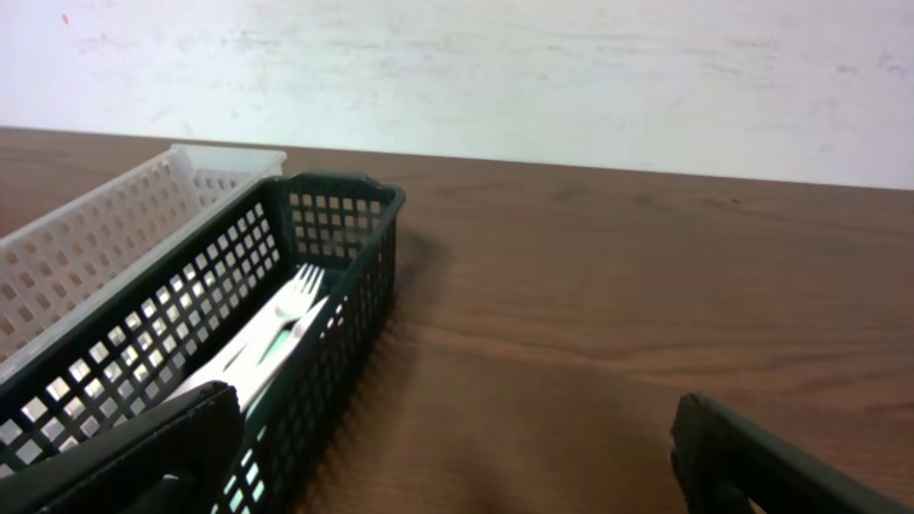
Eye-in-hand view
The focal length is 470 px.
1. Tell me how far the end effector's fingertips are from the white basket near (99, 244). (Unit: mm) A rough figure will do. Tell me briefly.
The gap is 394mm.
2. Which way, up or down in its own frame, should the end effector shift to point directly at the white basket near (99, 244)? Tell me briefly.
It's down in the gripper's frame.
